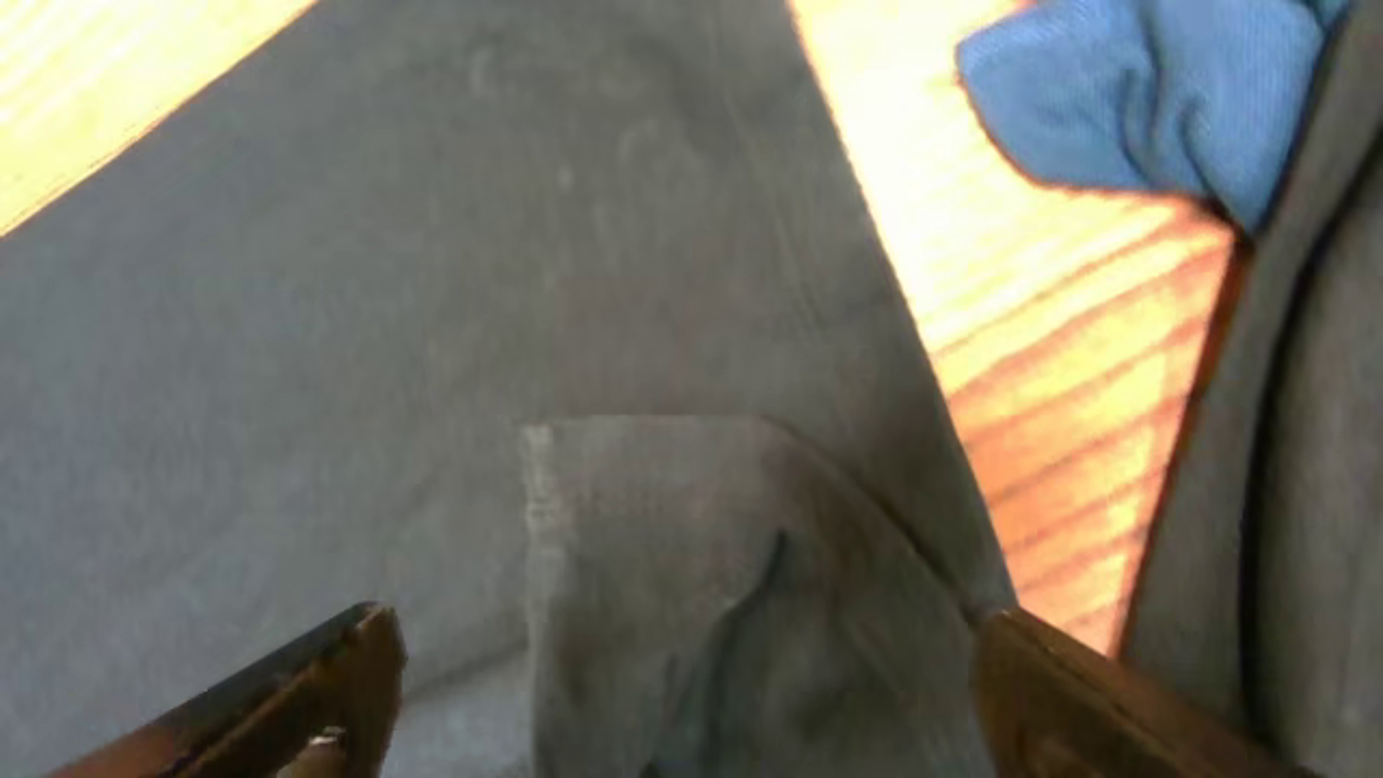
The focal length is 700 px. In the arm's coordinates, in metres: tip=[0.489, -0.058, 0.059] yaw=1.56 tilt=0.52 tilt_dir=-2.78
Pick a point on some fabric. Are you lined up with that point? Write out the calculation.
Fabric: pixel (1256, 623)
Where the gripper would land: (741, 560)
Gap right in the picture ~ 0.093 m
Gap up in the picture ~ -0.005 m
Picture right, in the arm's axes = (cos(yaw), sin(yaw)) = (cos(1.56), sin(1.56)) = (0.011, 1.000)
Picture up, in the arm's axes = (-sin(yaw), cos(yaw)) = (-1.000, 0.011)
Move = gap right * picture right + gap up * picture up = 0.093 * (0.011, 1.000) + (-0.005) * (-1.000, 0.011) = (0.006, 0.093) m
Goal = tip + move = (0.489, -0.058) + (0.006, 0.093) = (0.495, 0.035) m
Distance to move = sqrt(0.006**2 + 0.093**2) = 0.093 m
Lined up (within 0.02 m)? 0.093 >= 0.02, so no
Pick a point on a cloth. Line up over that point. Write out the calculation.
Cloth: pixel (1139, 94)
Where the gripper would land: (741, 560)
Gap right in the picture ~ 0.078 m
Gap up in the picture ~ 0.092 m
Picture right, in the arm's axes = (cos(yaw), sin(yaw)) = (cos(1.56), sin(1.56)) = (0.011, 1.000)
Picture up, in the arm's axes = (-sin(yaw), cos(yaw)) = (-1.000, 0.011)
Move = gap right * picture right + gap up * picture up = 0.078 * (0.011, 1.000) + 0.092 * (-1.000, 0.011) = (-0.091, 0.079) m
Goal = tip + move = (0.489, -0.058) + (-0.091, 0.079) = (0.398, 0.021) m
Distance to move = sqrt((-0.091)**2 + 0.079**2) = 0.121 m
Already lined up (within 0.02 m)? 0.121 >= 0.02, so no
